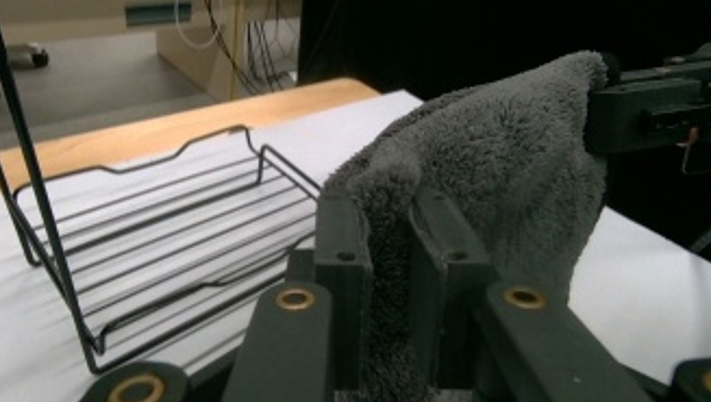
Prompt: Check if the spot at [142, 103] is closer to camera than the spot at [477, 268]. (yes/no)
Response: No.

Prompt: Who's closer to the camera, the spot at [83, 309] or the spot at [133, 242]?
Response: The spot at [83, 309].

Prompt: At what distance from the camera does the spot at [375, 46] appear, in centimetres?
Response: About 158.1cm.

Prompt: Give the depth of the spot at [666, 90] relative to the camera. Report lengths in centimetres.
Response: About 17.3cm.

Prompt: camera to the spot at [153, 318] distance pls
Report lengths in centimetres.
Response: About 30.8cm.

